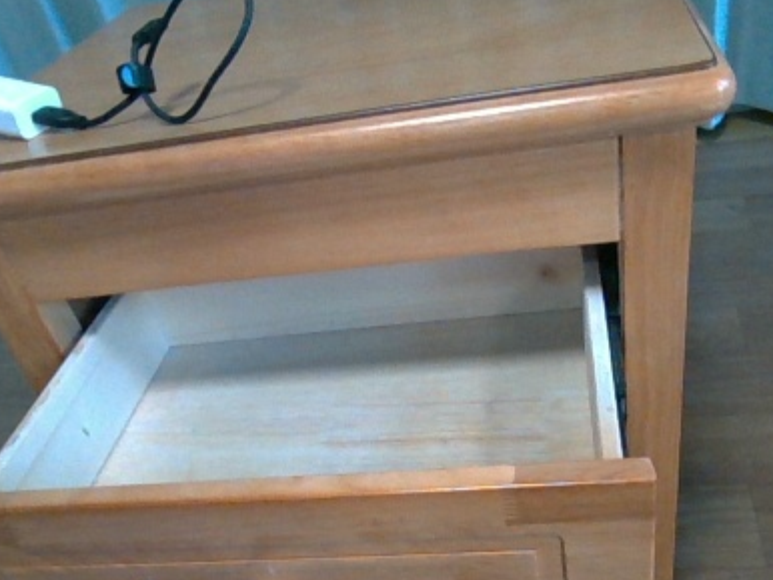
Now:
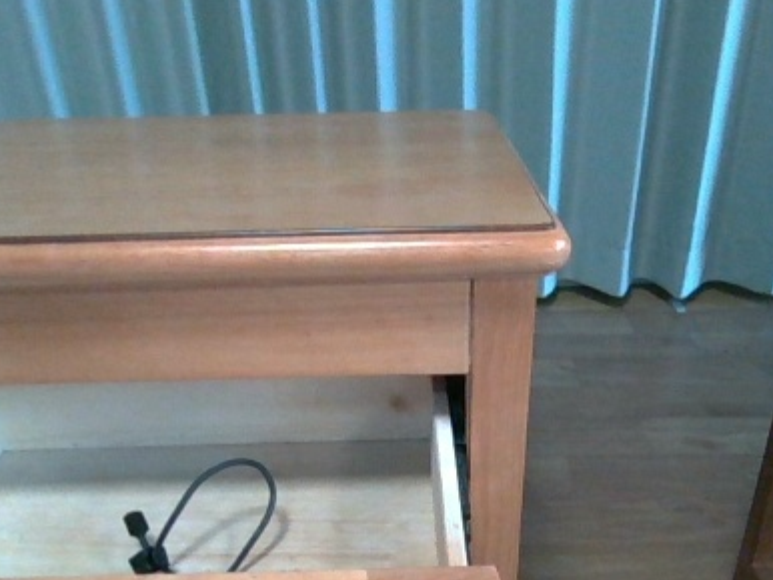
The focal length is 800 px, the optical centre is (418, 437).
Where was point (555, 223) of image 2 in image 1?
[717, 58]
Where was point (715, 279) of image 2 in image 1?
out of view
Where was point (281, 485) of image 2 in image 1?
[432, 366]
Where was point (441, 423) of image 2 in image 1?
[592, 295]
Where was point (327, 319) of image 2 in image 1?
[465, 195]
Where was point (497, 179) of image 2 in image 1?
[649, 9]
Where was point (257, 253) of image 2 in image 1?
[386, 132]
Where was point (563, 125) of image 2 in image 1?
out of view
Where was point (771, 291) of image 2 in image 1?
out of view
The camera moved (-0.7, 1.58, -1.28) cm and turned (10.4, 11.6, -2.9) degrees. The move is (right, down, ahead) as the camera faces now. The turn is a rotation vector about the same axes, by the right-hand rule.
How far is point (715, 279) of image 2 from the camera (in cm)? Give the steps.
In image 1: out of view, so can't triangulate
Depth by eye: about 161.2 cm
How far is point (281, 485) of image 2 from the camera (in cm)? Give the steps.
In image 1: (432, 366)
Lens distortion: small
Without the rotation = (432, 366) rotated by (-10.4, -11.6, 2.9) degrees = (268, 509)
Shift in y = 509 - 485 = 24 px
Pixels from centre = 509 - 437 = 72 px
Depth = (focal length * move down - pixels from centre * move ahead) / shift = (800 * 1.58 - 72 * (-1.28)) / 24 = (1264 - (-92.16)) / 24 = 1356.16 / 24 = 56.5 cm
